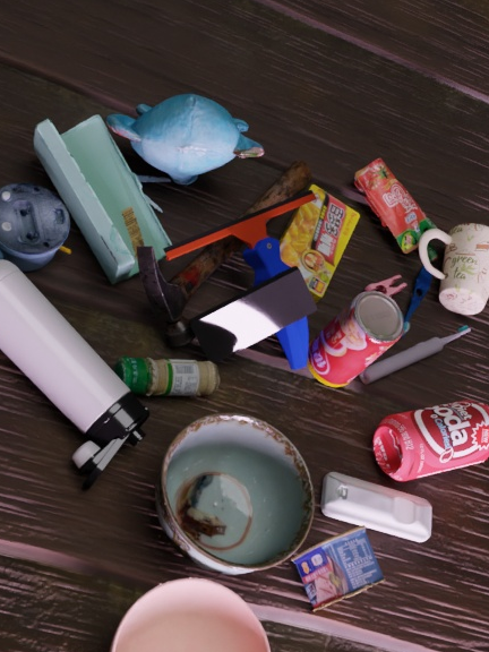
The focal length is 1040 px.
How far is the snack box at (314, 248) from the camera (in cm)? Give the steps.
Opposite edges: (353, 208), (309, 290)
Real size across the view ≈ 11.5 cm
Size in the image = sqrt((353 - 309)^2 + (290 - 208)^2) = 93 px
Depth = focal length * real size / size in the image = 1040 * 11.5 / 93 = 128.6 cm
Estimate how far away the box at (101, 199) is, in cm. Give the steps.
Opposite edges: (45, 119), (137, 273)
Real size across the view ≈ 19.9 cm
Size in the image = sqrt((137 - 45)^2 + (273 - 119)^2) = 179 px
Depth = focal length * real size / size in the image = 1040 * 19.9 / 179 = 115.6 cm
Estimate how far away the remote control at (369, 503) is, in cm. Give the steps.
Opposite edges: (321, 492), (432, 524)
Real size across the view ≈ 12.7 cm
Size in the image = sqrt((432 - 321)^2 + (524 - 492)^2) = 116 px
Depth = focal length * real size / size in the image = 1040 * 12.7 / 116 = 113.9 cm
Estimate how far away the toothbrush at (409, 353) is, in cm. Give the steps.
Opposite edges: (359, 378), (471, 328)
Real size across the view ≈ 15.2 cm
Size in the image = sqrt((471 - 359)^2 + (378 - 328)^2) = 123 px
Depth = focal length * real size / size in the image = 1040 * 15.2 / 123 = 128.5 cm
